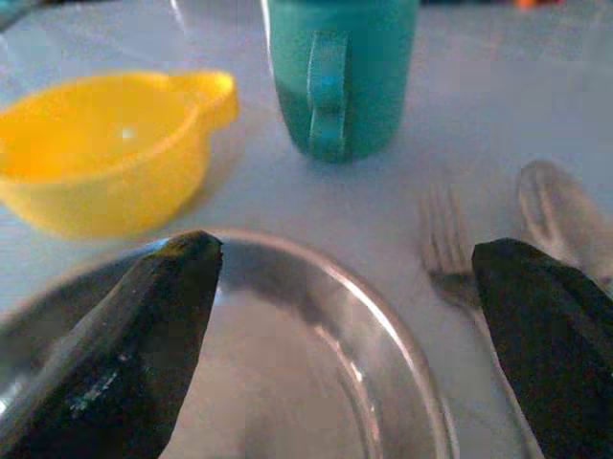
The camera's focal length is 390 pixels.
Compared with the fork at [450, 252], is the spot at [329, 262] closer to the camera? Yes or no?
Yes
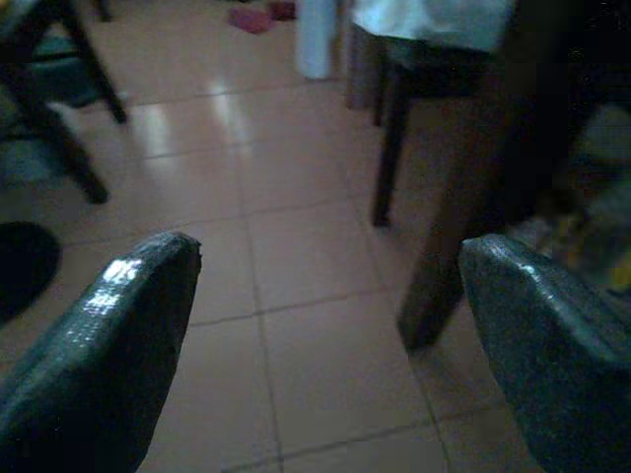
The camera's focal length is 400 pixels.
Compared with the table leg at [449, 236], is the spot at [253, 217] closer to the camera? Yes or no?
No
